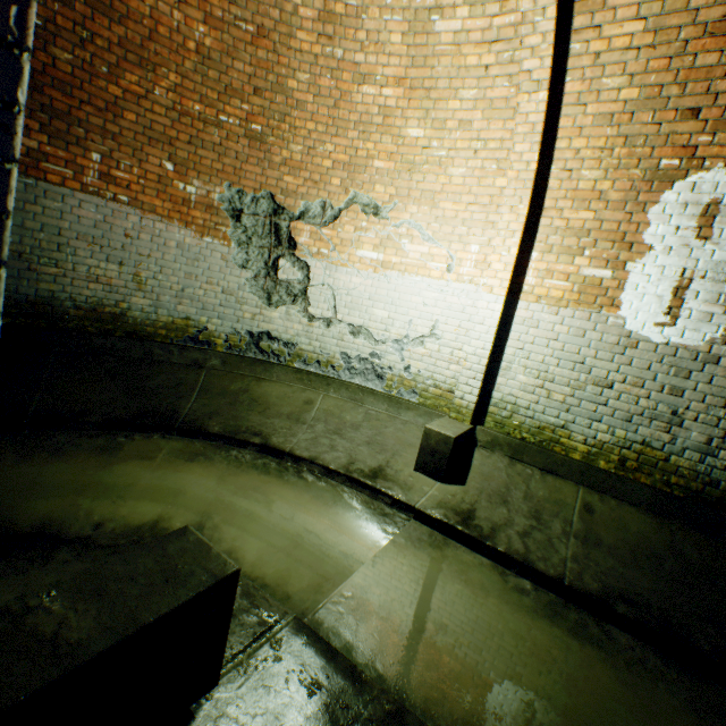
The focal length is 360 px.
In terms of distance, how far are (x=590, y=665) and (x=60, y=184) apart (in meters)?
6.45

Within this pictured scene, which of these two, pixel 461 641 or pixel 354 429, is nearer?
pixel 461 641

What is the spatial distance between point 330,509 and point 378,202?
380 cm

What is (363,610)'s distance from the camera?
2229 mm

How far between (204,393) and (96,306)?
1727 millimetres

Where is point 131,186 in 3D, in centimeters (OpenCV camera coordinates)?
(-286, -217, 447)

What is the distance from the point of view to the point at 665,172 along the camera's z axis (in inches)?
132

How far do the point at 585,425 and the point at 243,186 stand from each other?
5139 millimetres

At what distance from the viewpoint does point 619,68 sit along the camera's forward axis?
313cm

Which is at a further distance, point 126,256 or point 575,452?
point 126,256

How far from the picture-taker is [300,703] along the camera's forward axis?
4.97 ft

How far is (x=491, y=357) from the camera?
4391mm

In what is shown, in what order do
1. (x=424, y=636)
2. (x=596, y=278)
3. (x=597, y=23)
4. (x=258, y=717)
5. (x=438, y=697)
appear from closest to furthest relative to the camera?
1. (x=258, y=717)
2. (x=438, y=697)
3. (x=424, y=636)
4. (x=597, y=23)
5. (x=596, y=278)

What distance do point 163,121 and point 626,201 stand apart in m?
5.21

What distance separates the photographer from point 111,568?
127cm

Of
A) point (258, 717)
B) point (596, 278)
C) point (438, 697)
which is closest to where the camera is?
point (258, 717)

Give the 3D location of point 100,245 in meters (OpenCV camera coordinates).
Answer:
(-3.24, -1.45, 4.48)

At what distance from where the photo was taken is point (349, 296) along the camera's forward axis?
16.8 feet

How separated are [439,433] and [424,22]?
13.3 feet

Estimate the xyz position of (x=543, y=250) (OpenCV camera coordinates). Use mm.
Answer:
(2019, -1260, 4051)

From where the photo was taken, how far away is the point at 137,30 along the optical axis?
149 inches

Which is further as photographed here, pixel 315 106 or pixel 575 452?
pixel 315 106

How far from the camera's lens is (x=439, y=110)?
4.03 m
